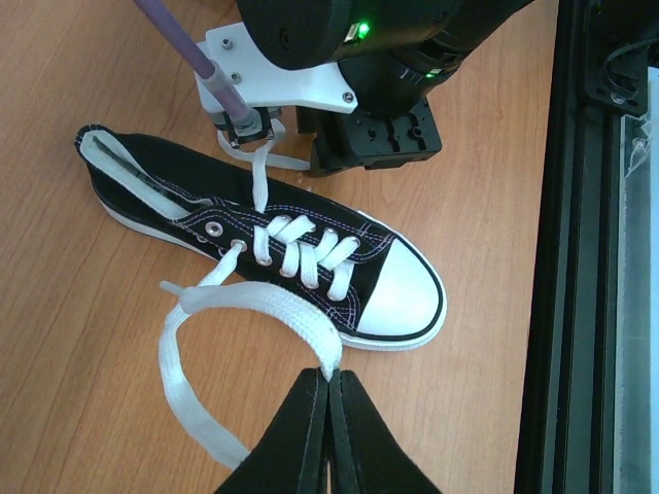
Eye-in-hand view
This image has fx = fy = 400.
Looking at this photo, what's the depth of the shoe seen at 303,242?
A: 42.2 cm
B: 13.9 cm
C: 7.9 cm
D: 24.2 cm
Answer: D
How wide is the white toe cap seen at 404,304 from the gripper's point of view?
A: 2.4 cm
B: 4.5 cm
Answer: B
How far apart, point to point, are the shoe seen at 303,242 and the white toe cap seen at 404,304?
A: 16.4 cm
B: 7.5 cm
C: 36.0 cm
D: 78.8 cm
Answer: B
What's the z-distance of the white toe cap seen at 404,304 from the camera?
A: 4.8 cm
B: 25.5 cm
C: 8.4 cm
D: 14.6 cm
Answer: B
